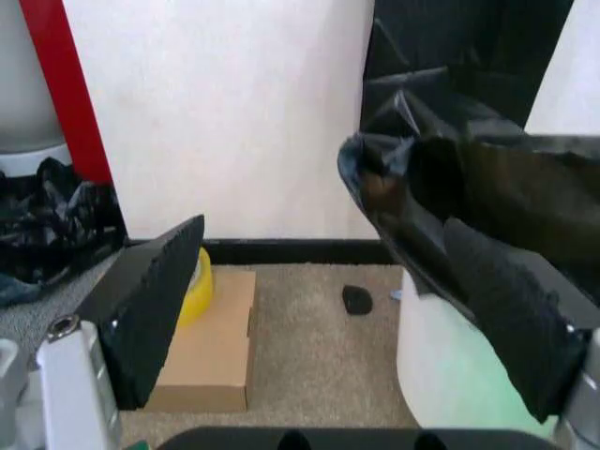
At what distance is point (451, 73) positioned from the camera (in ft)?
1.551

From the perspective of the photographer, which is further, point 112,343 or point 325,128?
point 325,128

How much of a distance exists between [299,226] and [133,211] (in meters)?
0.342

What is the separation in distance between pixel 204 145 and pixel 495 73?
49.8 cm

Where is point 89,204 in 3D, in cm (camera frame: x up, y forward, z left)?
(4.1, 71.3, 50.8)

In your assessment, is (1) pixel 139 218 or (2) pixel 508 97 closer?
(2) pixel 508 97

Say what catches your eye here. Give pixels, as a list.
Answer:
- trash bin (451, 375)
- garbage bag (468, 187)

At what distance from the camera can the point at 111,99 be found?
0.511 meters

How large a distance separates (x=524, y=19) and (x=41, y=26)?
2.801 feet

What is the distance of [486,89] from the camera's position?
48.8 centimetres

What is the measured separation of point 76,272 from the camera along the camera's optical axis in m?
0.630

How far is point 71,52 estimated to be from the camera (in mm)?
599

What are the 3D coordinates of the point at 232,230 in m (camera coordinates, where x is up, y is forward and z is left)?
(-0.004, 0.639, 0.145)

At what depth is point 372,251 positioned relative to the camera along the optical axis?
26.38 inches

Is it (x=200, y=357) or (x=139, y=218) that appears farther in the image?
(x=139, y=218)

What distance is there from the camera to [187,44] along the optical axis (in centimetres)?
47.7

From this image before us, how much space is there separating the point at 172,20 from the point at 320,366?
19.19 inches

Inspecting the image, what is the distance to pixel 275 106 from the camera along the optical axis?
0.526 meters
